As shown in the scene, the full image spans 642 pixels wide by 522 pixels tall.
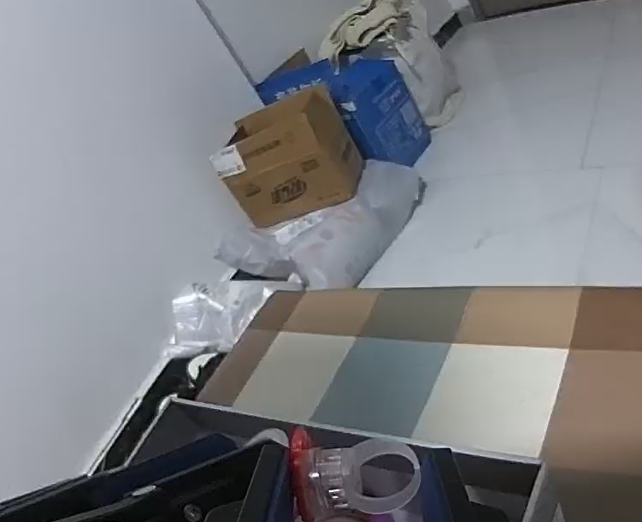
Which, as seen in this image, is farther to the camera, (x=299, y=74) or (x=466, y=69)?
(x=466, y=69)

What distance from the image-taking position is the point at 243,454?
0.483 ft

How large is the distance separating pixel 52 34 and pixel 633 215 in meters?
1.189

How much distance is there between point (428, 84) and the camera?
4.760 feet

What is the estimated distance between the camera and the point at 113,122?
104.1 cm

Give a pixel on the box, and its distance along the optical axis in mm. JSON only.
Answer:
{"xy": [540, 502], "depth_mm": 119}

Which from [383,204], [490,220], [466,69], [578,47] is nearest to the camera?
[490,220]

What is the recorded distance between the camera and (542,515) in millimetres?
121

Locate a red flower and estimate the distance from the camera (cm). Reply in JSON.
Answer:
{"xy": [344, 481], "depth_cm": 11.1}

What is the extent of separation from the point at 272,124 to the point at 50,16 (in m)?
0.547

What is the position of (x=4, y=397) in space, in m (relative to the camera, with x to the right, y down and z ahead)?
(-0.606, 0.237, 0.847)

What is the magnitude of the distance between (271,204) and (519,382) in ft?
3.232

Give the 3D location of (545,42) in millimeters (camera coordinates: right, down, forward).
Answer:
(795, -821, 1686)

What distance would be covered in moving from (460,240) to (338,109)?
1.434 feet

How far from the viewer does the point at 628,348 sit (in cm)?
20.4

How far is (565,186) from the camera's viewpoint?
3.317 feet

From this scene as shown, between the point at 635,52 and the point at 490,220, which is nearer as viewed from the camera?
the point at 490,220

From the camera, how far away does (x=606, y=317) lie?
22.5 centimetres

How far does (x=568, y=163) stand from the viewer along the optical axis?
1.065 meters
